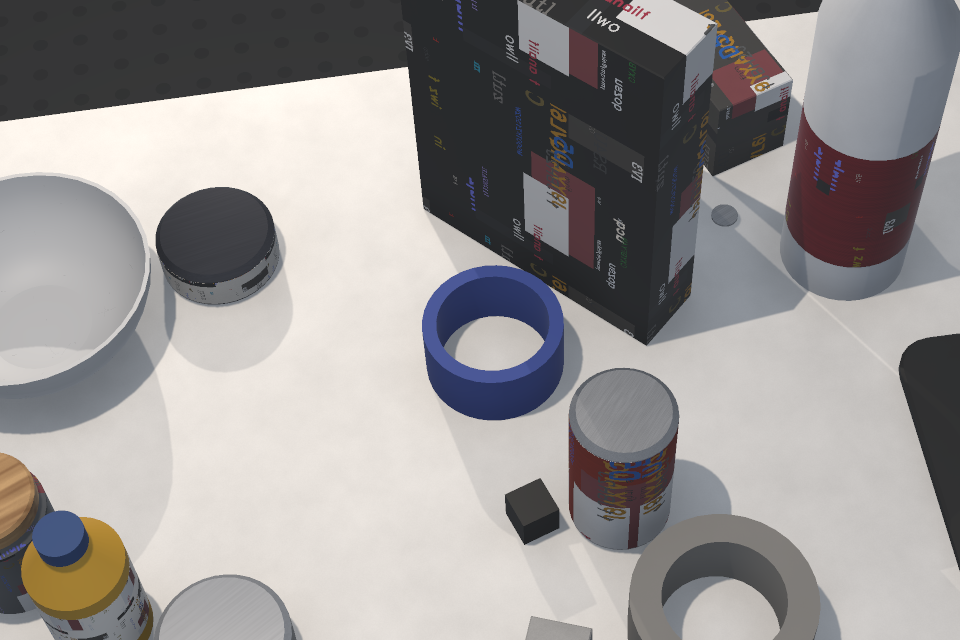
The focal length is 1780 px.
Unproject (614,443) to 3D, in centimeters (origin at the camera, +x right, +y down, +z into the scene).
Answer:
(7.9, 7.3, 105.2)

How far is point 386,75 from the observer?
54.53 inches

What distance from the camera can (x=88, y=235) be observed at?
4.188 ft

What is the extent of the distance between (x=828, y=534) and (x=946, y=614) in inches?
3.47

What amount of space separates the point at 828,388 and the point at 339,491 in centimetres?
33.8

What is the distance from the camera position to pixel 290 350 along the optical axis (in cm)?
124.5

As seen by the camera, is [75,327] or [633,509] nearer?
[633,509]

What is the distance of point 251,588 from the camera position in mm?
1105

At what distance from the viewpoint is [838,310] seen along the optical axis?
4.085 ft

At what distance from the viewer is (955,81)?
135.8 cm

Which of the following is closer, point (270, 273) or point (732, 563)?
point (732, 563)

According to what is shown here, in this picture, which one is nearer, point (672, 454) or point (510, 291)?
point (672, 454)

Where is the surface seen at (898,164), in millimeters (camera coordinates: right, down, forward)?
(265, -98, 1127)

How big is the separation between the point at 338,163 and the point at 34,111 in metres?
1.146

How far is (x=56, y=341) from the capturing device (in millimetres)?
1252

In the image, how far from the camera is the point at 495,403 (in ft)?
3.898

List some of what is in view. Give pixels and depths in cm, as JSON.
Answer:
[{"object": "can", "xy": [622, 457], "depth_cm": 104.9}]

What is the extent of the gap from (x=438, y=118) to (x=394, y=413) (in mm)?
202
